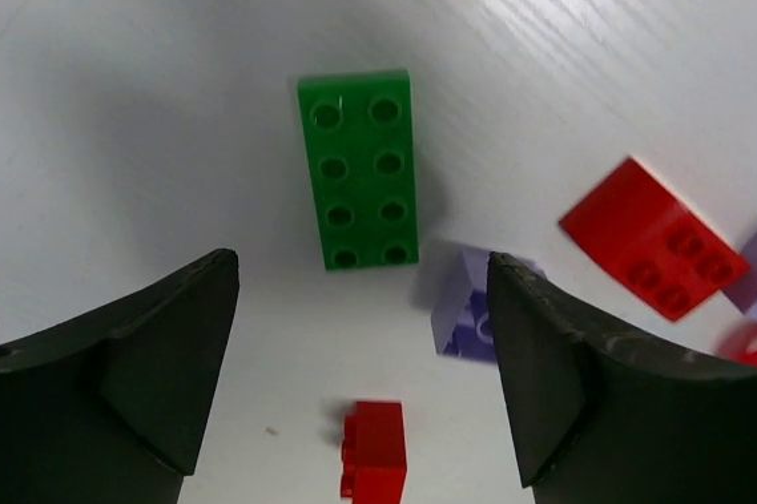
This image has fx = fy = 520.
The side of the gripper that the small red studded plastic brick at (635,229) is on is the right.
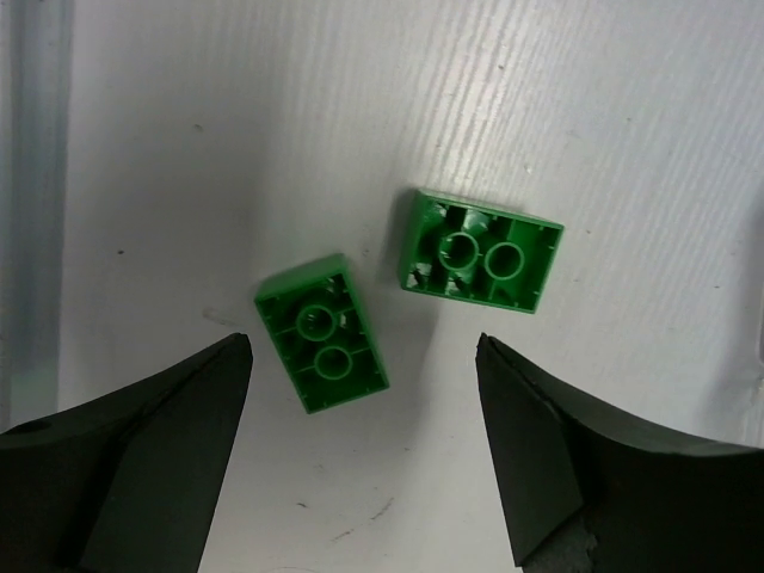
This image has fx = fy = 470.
The side of the gripper that the green lego at (308,305) is on is the left.
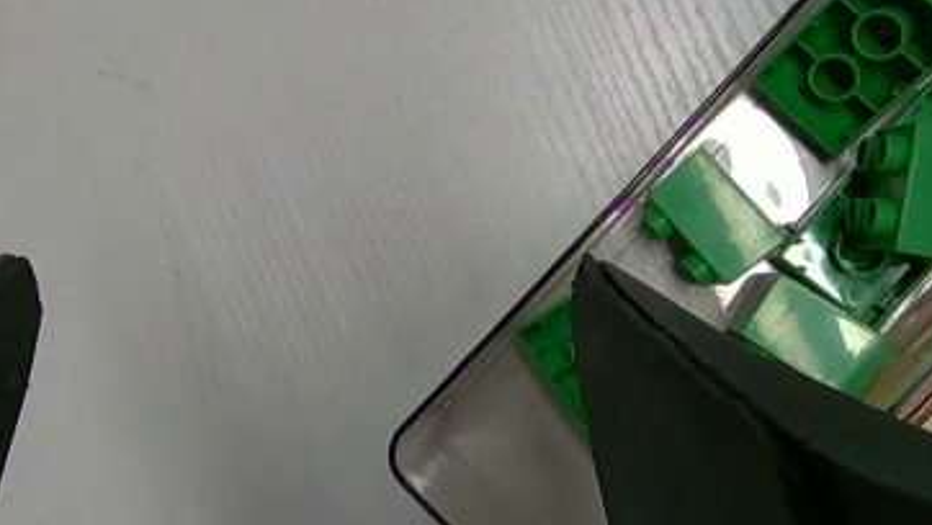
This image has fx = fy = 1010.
The side of the gripper that the green lego at (892,27) is on is the right.
